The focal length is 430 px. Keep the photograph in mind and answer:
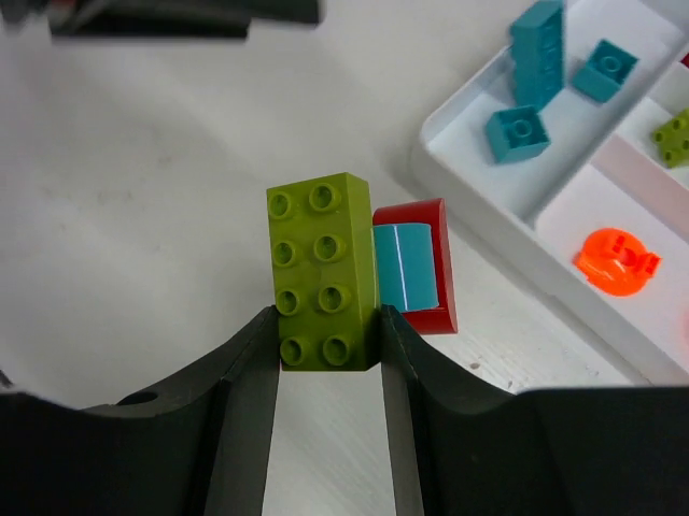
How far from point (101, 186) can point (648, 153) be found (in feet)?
1.278

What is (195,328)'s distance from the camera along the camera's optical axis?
0.264 m

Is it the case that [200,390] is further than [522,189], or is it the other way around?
[522,189]

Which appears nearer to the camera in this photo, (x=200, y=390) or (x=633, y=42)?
(x=200, y=390)

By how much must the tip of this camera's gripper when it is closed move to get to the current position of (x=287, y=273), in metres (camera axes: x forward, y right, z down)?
(-0.013, -0.013, -0.015)

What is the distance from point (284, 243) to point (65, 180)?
0.232 m

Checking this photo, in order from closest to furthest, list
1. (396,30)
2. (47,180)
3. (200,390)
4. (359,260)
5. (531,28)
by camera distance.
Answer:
(200,390) → (359,260) → (531,28) → (47,180) → (396,30)

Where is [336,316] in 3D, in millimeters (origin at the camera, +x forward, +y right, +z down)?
(132, -3, 17)

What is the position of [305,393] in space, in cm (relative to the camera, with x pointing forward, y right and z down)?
(25.8, -2.5, 8.1)

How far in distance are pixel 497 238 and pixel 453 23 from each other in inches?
7.43

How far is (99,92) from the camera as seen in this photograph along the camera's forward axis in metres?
0.304

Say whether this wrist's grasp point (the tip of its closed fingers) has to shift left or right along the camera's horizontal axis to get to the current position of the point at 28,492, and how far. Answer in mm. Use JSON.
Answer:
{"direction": "left", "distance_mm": 21}

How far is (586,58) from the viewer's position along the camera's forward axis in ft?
1.088

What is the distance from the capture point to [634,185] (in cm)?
29.2

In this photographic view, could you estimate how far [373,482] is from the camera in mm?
246

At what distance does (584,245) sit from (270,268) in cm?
21.1

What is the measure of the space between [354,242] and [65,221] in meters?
0.239

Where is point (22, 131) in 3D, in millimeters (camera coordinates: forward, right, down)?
(293, -226, -90)

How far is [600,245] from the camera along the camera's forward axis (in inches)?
11.02

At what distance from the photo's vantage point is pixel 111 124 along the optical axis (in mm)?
298

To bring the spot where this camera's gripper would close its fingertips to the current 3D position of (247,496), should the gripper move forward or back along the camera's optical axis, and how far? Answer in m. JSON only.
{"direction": "back", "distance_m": 0.058}

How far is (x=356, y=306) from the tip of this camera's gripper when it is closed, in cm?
2.2

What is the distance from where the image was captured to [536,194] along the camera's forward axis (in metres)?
0.297

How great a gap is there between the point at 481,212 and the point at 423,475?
22.5cm

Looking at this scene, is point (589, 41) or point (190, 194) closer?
point (190, 194)

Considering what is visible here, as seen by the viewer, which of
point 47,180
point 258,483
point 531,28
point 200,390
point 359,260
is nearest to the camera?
point 200,390

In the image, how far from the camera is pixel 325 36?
1.077 feet
